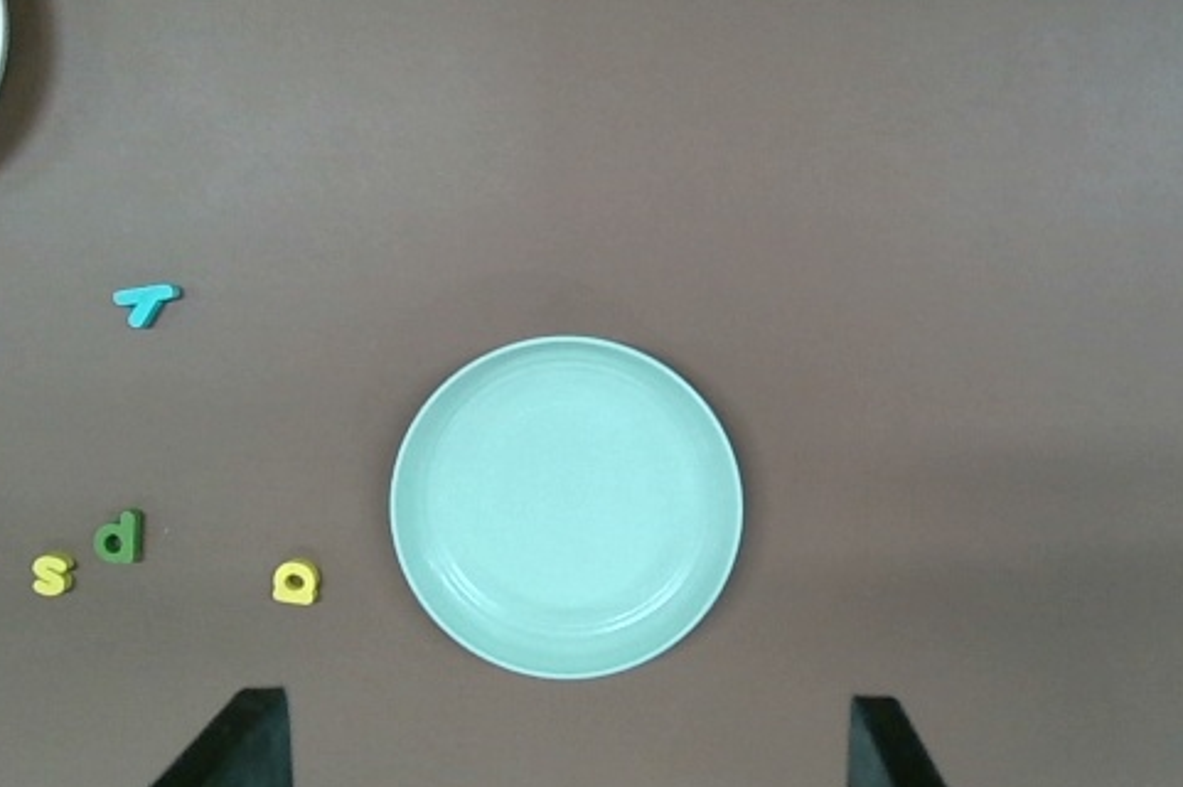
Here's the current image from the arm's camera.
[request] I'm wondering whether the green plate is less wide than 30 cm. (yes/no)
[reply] Yes.
